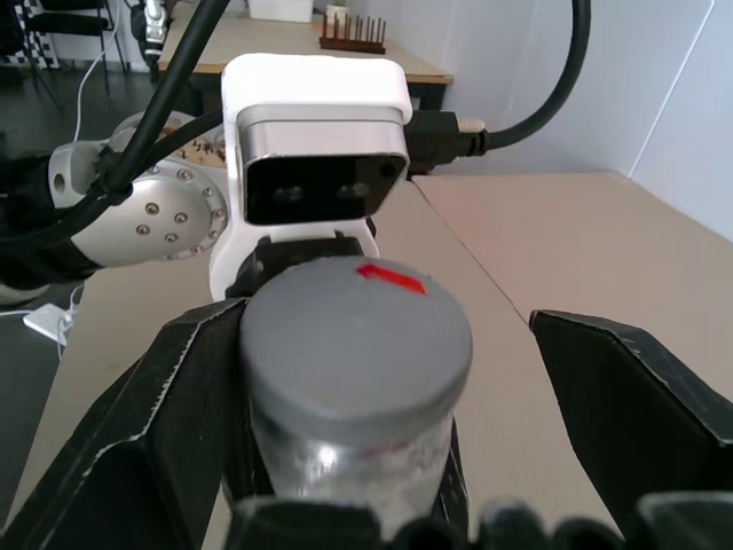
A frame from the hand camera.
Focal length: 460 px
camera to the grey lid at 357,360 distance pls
The depth is 8.1 cm.
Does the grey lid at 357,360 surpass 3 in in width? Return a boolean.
False
